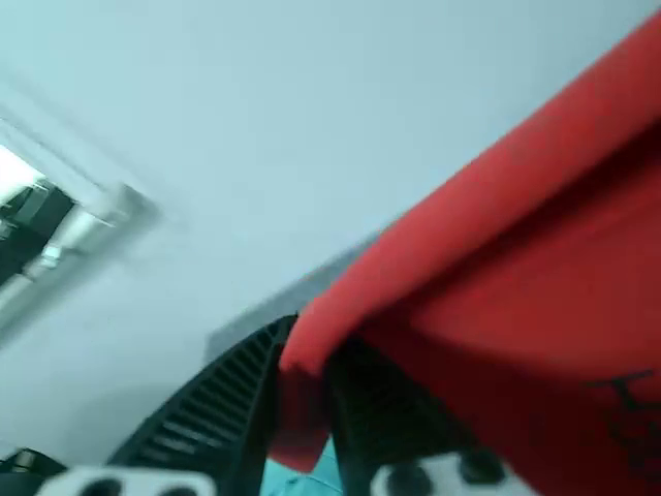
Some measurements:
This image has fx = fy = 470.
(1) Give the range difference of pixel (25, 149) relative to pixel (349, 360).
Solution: ~38.9 cm.
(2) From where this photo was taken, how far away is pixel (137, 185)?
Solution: ~56.5 cm.
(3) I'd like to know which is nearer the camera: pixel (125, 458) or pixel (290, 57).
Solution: Pixel (125, 458).
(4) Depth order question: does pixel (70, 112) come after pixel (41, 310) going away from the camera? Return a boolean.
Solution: False
